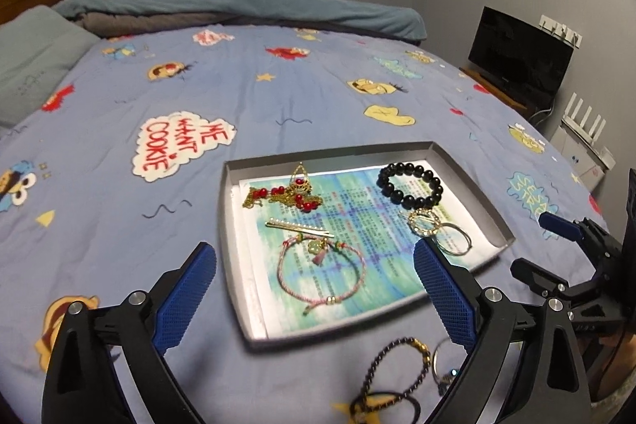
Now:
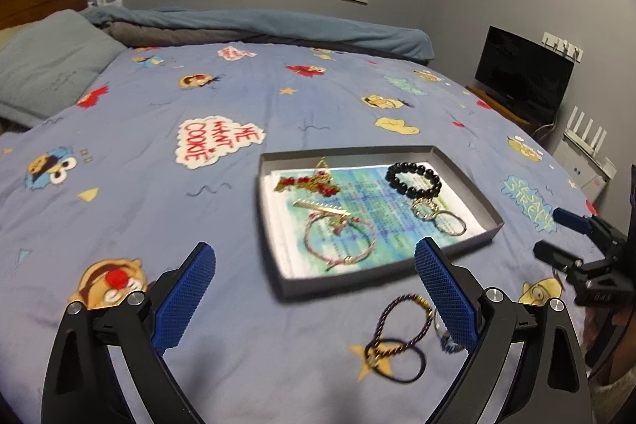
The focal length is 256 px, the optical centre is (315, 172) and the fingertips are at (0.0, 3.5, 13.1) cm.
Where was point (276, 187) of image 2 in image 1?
[245, 202]
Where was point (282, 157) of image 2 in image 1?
[251, 164]
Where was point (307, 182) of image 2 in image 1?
[282, 194]
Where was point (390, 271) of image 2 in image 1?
[382, 315]
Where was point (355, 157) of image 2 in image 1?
[340, 159]
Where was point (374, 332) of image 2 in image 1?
[362, 385]
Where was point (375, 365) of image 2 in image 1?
[362, 421]
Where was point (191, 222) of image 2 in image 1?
[147, 250]
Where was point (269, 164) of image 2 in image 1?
[236, 173]
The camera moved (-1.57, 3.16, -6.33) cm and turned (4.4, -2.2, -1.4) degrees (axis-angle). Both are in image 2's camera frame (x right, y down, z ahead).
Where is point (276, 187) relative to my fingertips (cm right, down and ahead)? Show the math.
In image 1: (245, 202)
Lens distortion: small
Corrected for the turn = (245, 202) rotated by (-4.4, 2.2, 1.4) degrees = (254, 220)
Parallax in y = 220 - 187 = 33 px
Pixels from centre = 220 - 172 = 48 px
Depth = (focal length × move down - pixels from centre × move ahead) / parallax = (256 × 3.16 - 48 × (-6.33)) / 33 = (808.96 - (-303.84)) / 33 = 1112.8 / 33 = 33.7 cm
Right of the camera = (x - centre x) × depth / focal length = (276 - 315) × 33.7 / 256 = -5.1 cm
Down from the camera = (y - centre y) × depth / focal length = (187 - 172) × 33.7 / 256 = 2.0 cm
From the fingertips = (right, down, depth) - fingertips = (-5.1, 2.0, 33.7) - (0.0, 3.5, 13.1) = (-5.1, -1.5, 20.6) cm
If I closed now, would that point be between the fingertips? no
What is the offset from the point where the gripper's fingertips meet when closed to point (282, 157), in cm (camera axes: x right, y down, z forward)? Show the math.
In image 1: (251, 164)
Lens distortion: small
Corrected for the turn = (251, 164) rotated by (-4.4, 2.2, 1.4) degrees = (261, 182)
Parallax in y = 182 - 157 = 25 px
Pixels from centre = 182 - 172 = 10 px
Depth = (focal length × move down - pixels from centre × move ahead) / parallax = (256 × 3.16 - 10 × (-6.33)) / 25 = (808.96 - (-63.3)) / 25 = 872.26 / 25 = 34.9 cm
Right of the camera = (x - centre x) × depth / focal length = (282 - 315) × 34.9 / 256 = -4.5 cm
Down from the camera = (y - centre y) × depth / focal length = (157 - 172) × 34.9 / 256 = -2.0 cm
From the fingertips = (right, down, depth) - fingertips = (-4.5, -2.0, 34.9) - (0.0, 3.5, 13.1) = (-4.5, -5.5, 21.8) cm
If I closed now, would that point be between the fingertips? no
